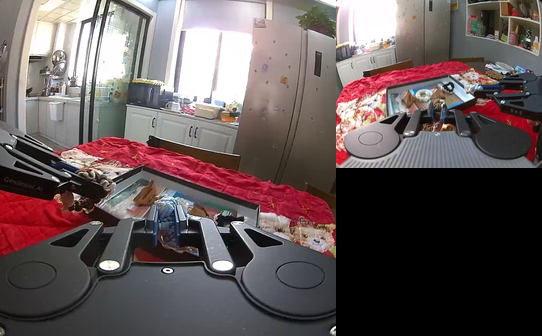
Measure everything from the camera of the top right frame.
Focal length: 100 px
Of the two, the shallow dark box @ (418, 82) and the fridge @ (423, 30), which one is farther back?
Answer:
fridge
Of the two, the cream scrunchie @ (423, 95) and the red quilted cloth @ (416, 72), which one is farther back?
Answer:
red quilted cloth
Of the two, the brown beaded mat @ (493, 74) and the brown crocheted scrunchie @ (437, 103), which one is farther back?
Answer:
brown beaded mat
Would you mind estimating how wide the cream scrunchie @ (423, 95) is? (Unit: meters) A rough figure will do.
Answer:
0.06
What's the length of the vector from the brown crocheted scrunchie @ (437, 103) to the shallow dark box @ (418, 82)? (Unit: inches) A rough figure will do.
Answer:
12
